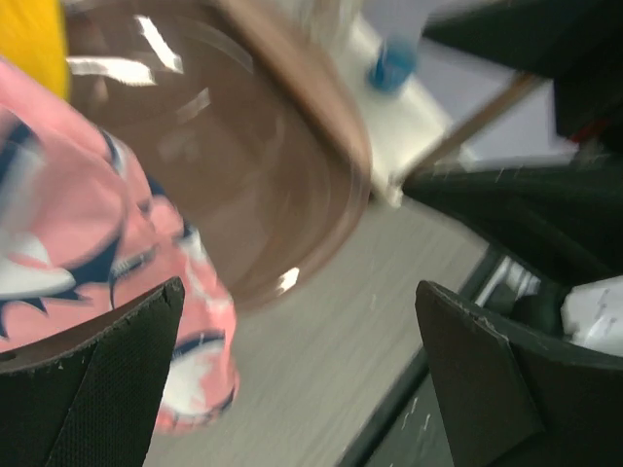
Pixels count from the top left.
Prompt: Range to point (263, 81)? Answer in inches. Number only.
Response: 22.7

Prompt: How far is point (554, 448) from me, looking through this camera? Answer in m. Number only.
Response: 0.070

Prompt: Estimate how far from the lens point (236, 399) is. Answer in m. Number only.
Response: 0.451

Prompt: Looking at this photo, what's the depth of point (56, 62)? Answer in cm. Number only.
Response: 23.9

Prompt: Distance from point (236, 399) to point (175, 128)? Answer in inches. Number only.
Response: 14.2

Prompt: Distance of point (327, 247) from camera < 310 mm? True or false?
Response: false

